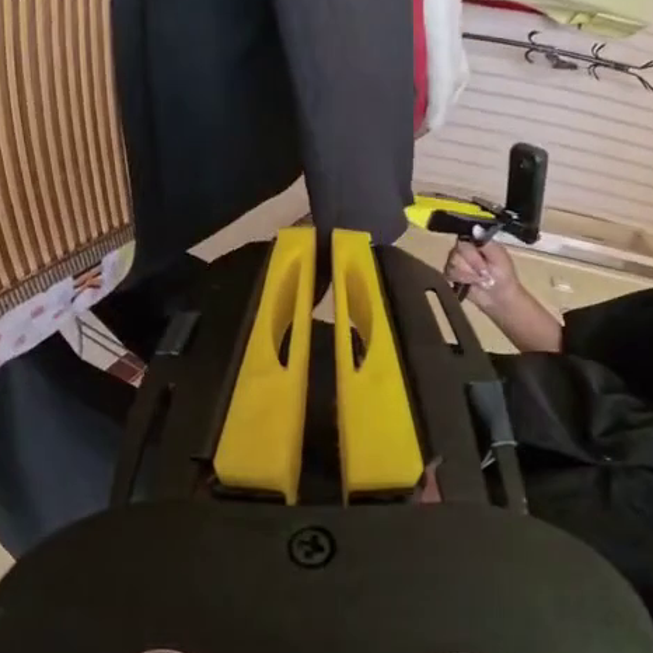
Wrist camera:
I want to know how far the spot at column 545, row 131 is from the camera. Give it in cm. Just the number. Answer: 216.7
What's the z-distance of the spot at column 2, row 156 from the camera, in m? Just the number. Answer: 0.162
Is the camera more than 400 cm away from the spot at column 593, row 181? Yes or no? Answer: No.
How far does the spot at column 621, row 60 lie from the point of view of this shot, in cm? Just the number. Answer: 170.1
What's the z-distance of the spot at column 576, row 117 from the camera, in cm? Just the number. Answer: 203.6
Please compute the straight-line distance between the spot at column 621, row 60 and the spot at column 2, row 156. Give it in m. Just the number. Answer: 3.022
